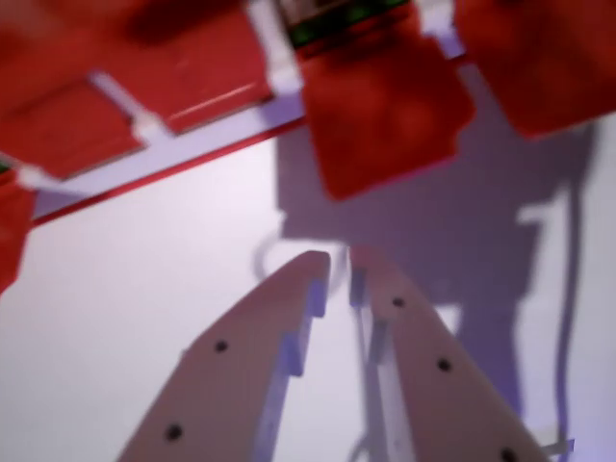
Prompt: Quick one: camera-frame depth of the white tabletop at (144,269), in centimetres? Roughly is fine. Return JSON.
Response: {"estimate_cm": 11}

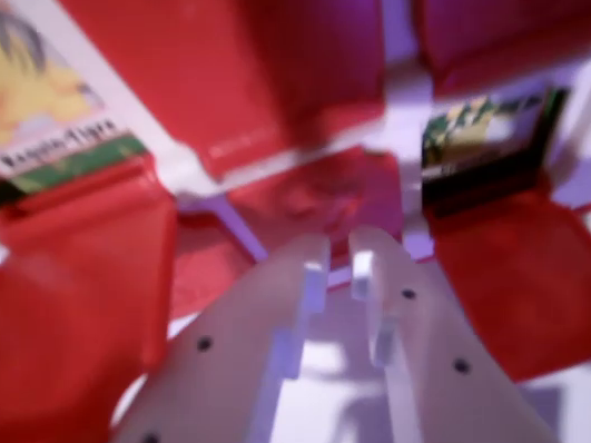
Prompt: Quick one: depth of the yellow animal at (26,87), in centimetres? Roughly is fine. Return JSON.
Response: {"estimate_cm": 5}

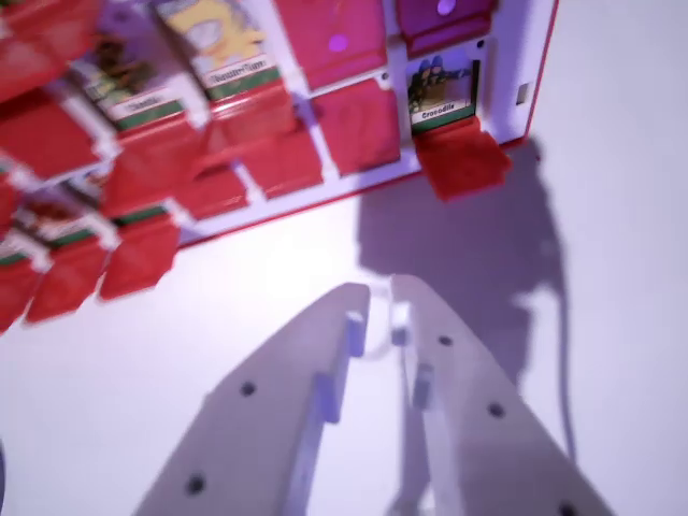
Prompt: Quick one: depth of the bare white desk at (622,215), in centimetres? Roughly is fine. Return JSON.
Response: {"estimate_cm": 17}

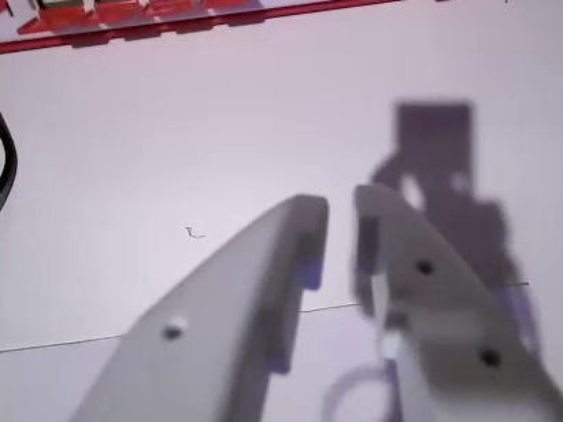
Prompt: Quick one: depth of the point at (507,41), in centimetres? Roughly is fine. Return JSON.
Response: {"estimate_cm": 27}

